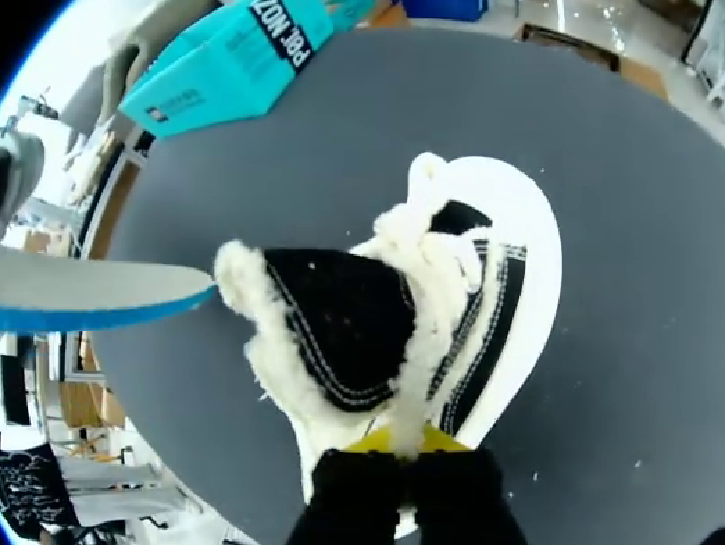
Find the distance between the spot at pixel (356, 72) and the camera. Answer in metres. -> 0.313 metres from the camera.
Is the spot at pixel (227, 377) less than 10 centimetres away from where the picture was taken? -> no
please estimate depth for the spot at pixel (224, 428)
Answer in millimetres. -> It's about 240 millimetres away.
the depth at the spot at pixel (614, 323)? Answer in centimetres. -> I'd say 15.5 centimetres.
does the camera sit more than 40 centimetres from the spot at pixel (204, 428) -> no
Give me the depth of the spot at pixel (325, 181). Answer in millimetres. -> Approximately 269 millimetres.
